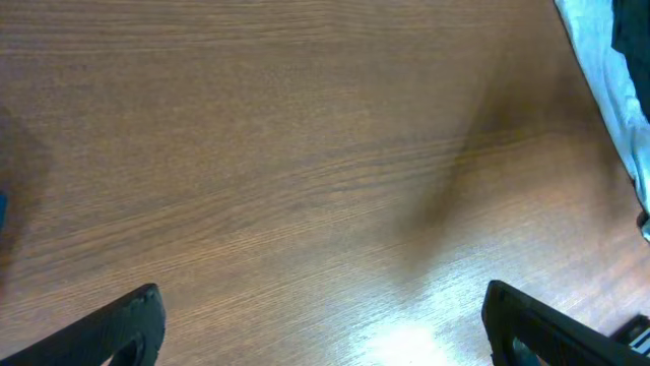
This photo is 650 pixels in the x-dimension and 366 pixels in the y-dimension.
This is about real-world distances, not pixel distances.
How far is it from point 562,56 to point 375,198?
42.9 cm

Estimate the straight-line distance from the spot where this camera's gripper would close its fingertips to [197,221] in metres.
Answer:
0.22

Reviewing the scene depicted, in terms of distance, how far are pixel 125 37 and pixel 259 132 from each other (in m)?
0.14

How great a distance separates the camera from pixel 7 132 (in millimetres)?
238

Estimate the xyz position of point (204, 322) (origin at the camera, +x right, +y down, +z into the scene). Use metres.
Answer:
(-0.103, 0.118, 0.277)

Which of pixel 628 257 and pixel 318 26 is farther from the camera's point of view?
pixel 628 257

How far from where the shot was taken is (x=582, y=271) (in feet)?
1.60

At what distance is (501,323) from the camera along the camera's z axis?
3.40 inches

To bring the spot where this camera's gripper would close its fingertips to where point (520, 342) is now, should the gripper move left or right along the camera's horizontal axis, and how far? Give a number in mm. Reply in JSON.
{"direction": "right", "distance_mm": 48}

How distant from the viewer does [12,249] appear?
232 millimetres

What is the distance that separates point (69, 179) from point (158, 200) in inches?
2.53

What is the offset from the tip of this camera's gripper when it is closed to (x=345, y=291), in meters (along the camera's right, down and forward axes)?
(0.020, 0.075, 0.236)

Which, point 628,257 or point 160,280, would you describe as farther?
point 628,257

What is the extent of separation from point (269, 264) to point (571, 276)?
44.9 cm

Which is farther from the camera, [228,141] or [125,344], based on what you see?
[228,141]

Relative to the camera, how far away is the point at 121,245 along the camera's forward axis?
25.9cm

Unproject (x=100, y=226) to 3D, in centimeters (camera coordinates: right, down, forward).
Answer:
(-17.7, 3.3, 25.5)

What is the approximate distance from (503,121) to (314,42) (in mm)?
284

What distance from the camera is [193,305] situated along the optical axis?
0.902ft

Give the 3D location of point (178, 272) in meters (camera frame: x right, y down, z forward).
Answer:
(-0.124, 0.074, 0.273)

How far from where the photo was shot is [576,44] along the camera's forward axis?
21.23 inches

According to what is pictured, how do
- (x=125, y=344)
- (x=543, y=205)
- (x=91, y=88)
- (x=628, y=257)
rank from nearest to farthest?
(x=125, y=344), (x=91, y=88), (x=543, y=205), (x=628, y=257)

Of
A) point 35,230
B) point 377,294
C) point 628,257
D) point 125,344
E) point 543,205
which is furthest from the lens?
point 628,257

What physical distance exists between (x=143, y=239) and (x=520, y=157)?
469 mm

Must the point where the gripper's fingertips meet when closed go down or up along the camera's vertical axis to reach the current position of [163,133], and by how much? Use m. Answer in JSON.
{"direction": "up", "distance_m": 0.076}

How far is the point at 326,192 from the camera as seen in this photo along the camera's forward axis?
335mm

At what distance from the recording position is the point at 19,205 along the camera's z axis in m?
0.24
